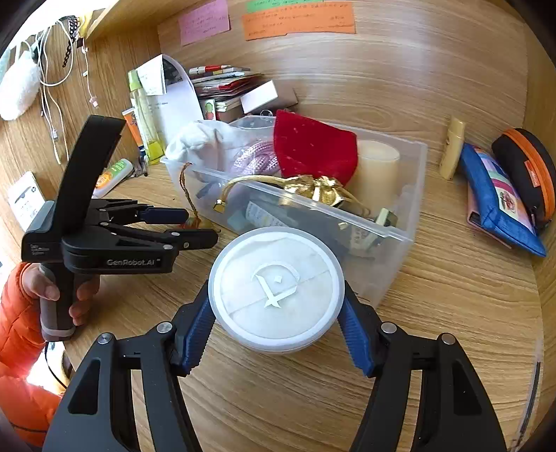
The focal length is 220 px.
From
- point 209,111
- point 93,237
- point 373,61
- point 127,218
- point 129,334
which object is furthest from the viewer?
point 209,111

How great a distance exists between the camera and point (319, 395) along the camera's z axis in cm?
10.6

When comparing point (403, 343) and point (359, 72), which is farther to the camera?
point (359, 72)

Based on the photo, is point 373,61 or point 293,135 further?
point 373,61

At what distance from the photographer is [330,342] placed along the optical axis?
13.3 centimetres

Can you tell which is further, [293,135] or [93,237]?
[293,135]

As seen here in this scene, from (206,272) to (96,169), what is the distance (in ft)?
0.424

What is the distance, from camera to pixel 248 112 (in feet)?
1.100

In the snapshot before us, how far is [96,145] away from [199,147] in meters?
0.086

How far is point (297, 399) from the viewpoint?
10.5cm

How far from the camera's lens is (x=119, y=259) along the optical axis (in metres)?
0.110

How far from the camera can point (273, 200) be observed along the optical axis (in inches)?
5.63

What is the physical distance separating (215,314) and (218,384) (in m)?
0.075

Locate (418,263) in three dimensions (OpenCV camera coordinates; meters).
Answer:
(0.131, 0.034, 0.170)

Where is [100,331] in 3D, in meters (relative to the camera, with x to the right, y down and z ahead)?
(-0.171, 0.101, 0.138)

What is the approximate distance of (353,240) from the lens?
12.1 centimetres

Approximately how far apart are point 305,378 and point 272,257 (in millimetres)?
87

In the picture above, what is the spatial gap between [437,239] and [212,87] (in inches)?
14.92

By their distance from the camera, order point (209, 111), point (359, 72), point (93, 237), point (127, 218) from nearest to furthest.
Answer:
1. point (93, 237)
2. point (127, 218)
3. point (359, 72)
4. point (209, 111)

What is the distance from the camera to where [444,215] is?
0.212m

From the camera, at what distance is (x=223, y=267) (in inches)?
3.99

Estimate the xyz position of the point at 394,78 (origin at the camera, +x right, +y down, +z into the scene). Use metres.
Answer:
(0.185, -0.235, 0.250)

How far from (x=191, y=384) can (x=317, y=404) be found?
0.282ft
